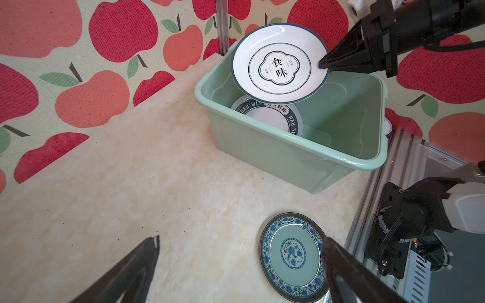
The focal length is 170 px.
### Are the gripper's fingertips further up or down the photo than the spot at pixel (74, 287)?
up

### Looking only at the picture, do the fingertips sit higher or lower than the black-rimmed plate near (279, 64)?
lower

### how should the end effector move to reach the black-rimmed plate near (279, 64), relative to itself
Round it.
right 3in, up 3in, forward 11in

